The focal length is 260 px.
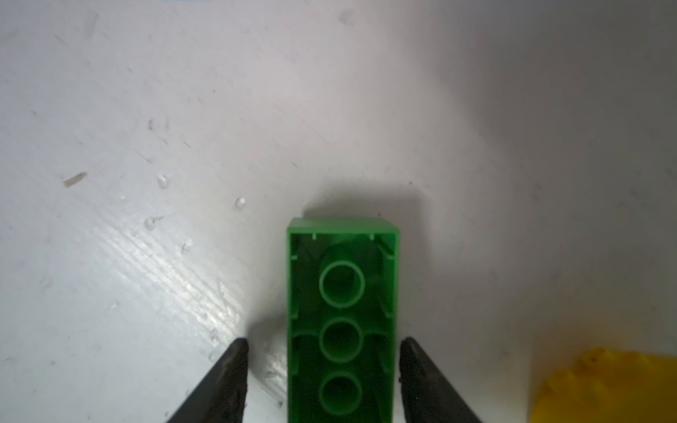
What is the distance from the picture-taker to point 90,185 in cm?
8.4

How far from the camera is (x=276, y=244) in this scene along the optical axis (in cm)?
9.5

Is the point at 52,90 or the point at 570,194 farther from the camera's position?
the point at 570,194

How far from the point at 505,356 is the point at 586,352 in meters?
0.032

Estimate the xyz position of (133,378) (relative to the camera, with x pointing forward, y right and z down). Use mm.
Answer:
(95, -77, 58)

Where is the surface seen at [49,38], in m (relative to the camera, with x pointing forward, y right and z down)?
(0.077, -0.093, -0.052)

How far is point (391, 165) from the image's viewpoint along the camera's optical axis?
95 millimetres

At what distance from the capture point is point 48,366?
0.091 m

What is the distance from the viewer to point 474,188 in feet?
0.326

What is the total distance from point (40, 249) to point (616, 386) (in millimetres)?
197

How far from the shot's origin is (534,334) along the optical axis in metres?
0.110

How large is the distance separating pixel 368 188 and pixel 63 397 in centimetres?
13.3

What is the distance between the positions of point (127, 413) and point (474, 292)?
139mm

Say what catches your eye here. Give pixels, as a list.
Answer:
- long green lego brick (342, 327)

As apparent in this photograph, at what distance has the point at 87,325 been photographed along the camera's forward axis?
9.0 centimetres

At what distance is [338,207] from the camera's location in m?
0.095

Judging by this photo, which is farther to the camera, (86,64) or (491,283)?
(491,283)
